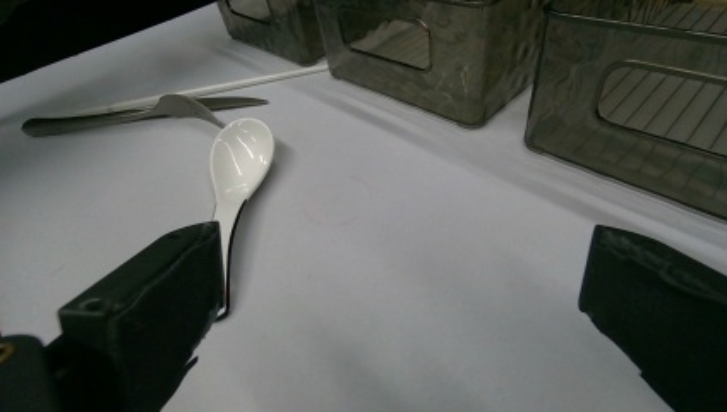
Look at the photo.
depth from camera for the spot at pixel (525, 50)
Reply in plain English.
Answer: 234 millimetres or so.
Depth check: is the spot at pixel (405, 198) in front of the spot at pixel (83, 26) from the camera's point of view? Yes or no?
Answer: Yes.
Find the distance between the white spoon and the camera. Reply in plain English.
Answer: Around 236 millimetres.
